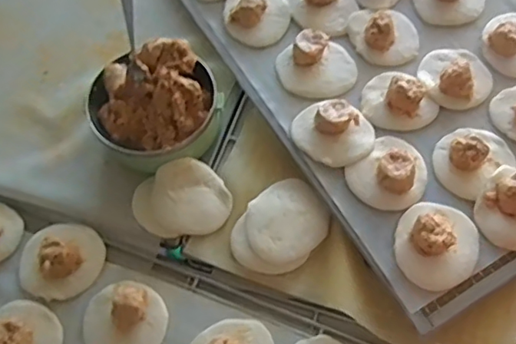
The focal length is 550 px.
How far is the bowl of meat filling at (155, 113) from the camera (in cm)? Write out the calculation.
Opposite edges: (98, 139), (212, 75)
Real size ~ 15.1 cm
Size in the image = sqrt((212 - 98)**2 + (139 - 75)**2) = 131 px
Distance from the camera = focal length * real size / size in the image = 550 * 15.1 / 131 = 63.4 cm
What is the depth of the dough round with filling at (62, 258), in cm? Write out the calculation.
Opposite edges: (19, 262), (105, 262)
Real size ~ 9.3 cm
Size in the image = 105 - 19 = 86 px
Distance from the camera = focal length * real size / size in the image = 550 * 9.3 / 86 = 59.5 cm
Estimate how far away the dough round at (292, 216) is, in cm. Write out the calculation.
Opposite edges: (253, 251), (318, 198)
Real size ~ 9.4 cm
Size in the image = sqrt((318 - 253)**2 + (251 - 198)**2) = 84 px
Distance from the camera = focal length * real size / size in the image = 550 * 9.4 / 84 = 61.5 cm
